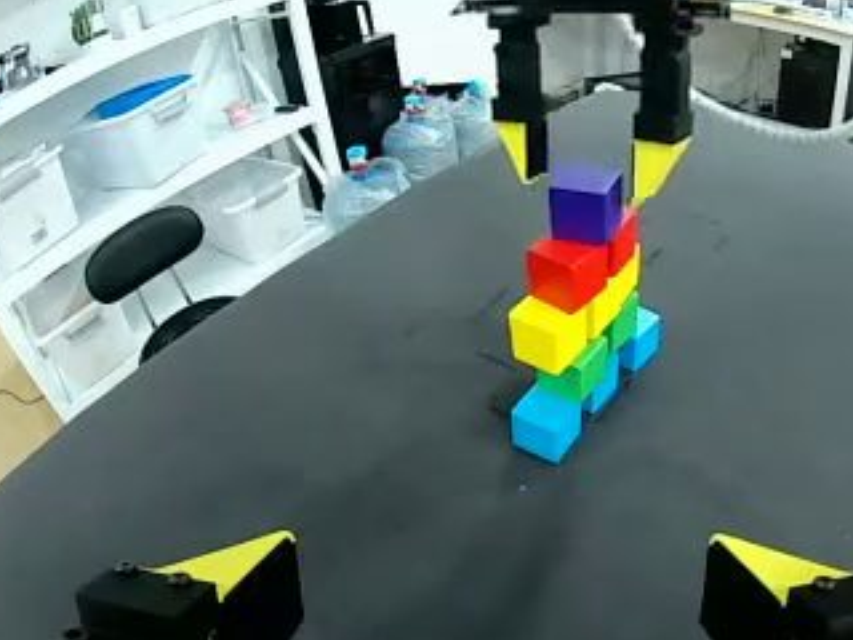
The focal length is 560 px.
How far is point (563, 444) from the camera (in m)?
0.32
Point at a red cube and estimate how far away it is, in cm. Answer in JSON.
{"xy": [566, 270], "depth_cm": 27.4}
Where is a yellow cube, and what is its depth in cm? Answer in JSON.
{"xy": [547, 337], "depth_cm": 28.3}
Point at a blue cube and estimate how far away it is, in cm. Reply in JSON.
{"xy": [542, 420], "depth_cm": 31.2}
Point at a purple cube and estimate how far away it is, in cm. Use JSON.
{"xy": [585, 190], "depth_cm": 26.7}
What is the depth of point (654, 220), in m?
0.53
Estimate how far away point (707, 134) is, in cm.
69.8
